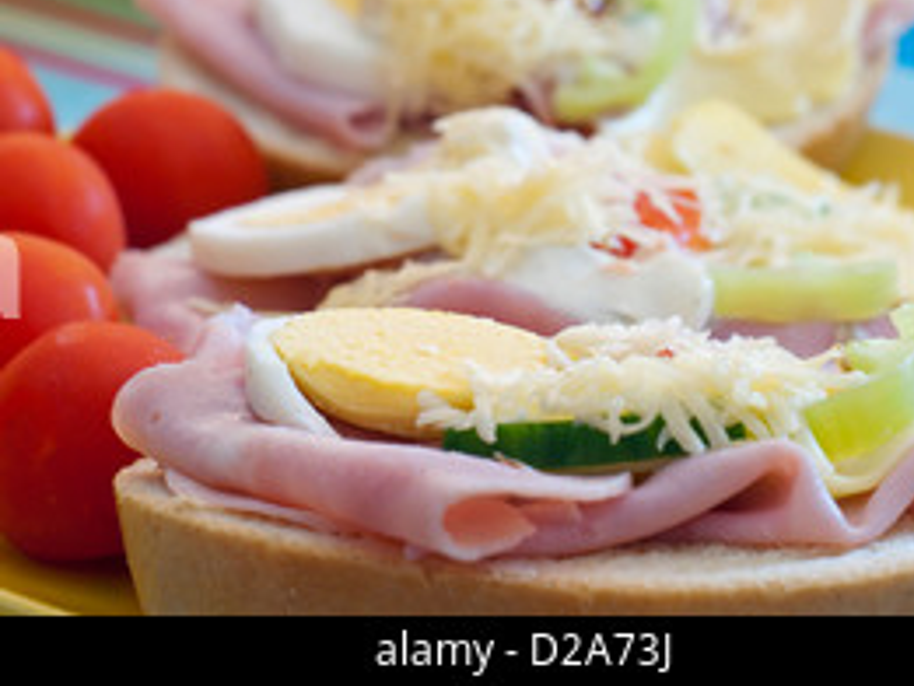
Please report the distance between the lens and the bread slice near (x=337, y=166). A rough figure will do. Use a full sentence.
In this image, the depth of the bread slice near (x=337, y=166) is roughly 57 centimeters.
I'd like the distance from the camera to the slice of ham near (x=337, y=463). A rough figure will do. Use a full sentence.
The distance between the lens and the slice of ham near (x=337, y=463) is 44 centimeters.
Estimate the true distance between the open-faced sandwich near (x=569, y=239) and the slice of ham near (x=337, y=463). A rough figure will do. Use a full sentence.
The open-faced sandwich near (x=569, y=239) and the slice of ham near (x=337, y=463) are 6 centimeters apart.
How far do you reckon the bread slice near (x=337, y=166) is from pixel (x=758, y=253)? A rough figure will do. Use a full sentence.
The straight-line distance between the bread slice near (x=337, y=166) and pixel (x=758, y=253) is 9 centimeters.
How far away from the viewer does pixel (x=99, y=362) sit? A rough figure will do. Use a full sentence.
Pixel (x=99, y=362) sits 48 centimeters from the camera.
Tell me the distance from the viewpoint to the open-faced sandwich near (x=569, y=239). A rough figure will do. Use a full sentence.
Relative to the camera, the open-faced sandwich near (x=569, y=239) sits at a depth of 49 centimeters.
